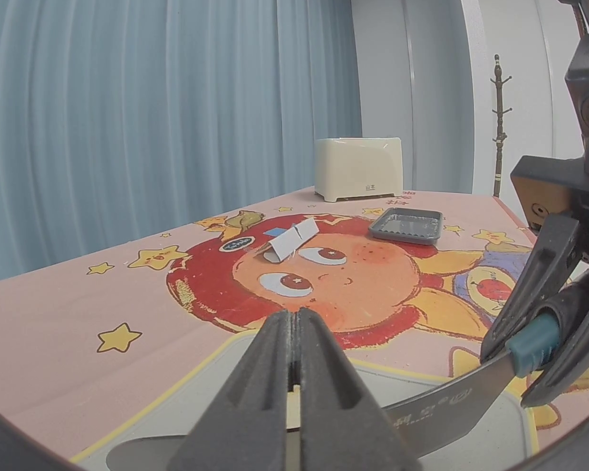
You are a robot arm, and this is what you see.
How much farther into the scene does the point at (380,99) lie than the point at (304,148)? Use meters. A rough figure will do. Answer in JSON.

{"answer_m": 0.7}

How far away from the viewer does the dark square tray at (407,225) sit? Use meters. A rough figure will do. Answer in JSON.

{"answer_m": 0.4}

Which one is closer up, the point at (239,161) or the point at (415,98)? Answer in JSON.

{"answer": "point at (239,161)"}

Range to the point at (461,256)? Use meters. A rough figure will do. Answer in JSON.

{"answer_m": 0.3}

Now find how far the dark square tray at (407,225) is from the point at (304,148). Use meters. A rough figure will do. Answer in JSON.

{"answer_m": 1.4}

